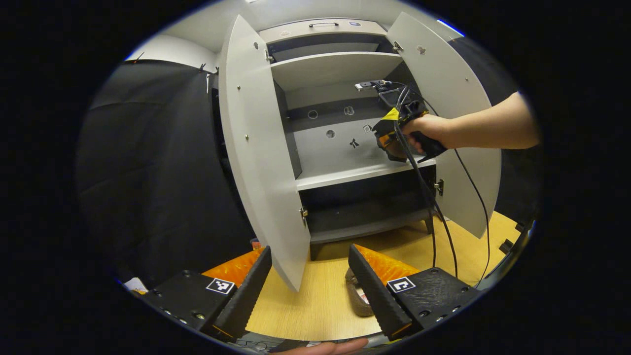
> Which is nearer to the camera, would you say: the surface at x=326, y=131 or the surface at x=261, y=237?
the surface at x=261, y=237
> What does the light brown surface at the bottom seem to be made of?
Wood or wood laminate
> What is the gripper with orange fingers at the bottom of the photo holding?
Nothing, its jaws are open
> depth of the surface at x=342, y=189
23.1 inches
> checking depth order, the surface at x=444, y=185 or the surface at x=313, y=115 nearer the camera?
the surface at x=444, y=185
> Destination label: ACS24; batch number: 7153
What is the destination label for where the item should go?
ACS24
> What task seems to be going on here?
Reaching into an open cabinet with a hand-held gripper
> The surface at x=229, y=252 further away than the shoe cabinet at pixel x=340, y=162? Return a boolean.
true
